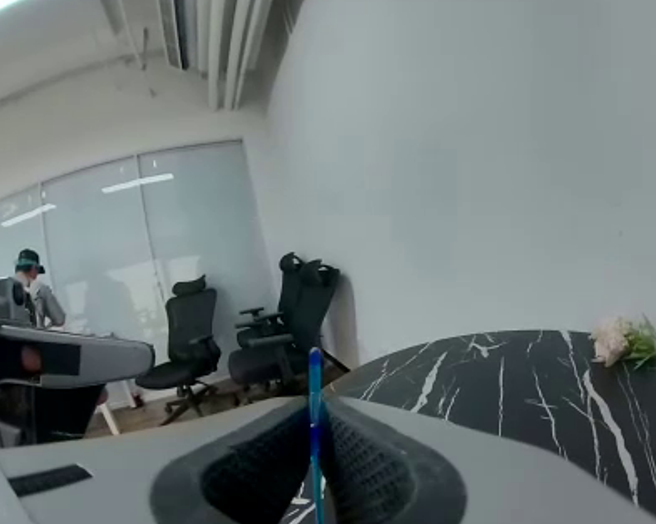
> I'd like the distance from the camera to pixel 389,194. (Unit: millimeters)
1060mm
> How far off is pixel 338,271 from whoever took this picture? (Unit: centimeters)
157.4cm
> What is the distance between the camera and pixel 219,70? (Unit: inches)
76.4in
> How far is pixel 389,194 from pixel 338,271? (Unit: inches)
25.7in
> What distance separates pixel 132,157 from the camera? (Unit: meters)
2.052m
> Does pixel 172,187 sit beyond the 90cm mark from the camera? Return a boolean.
true
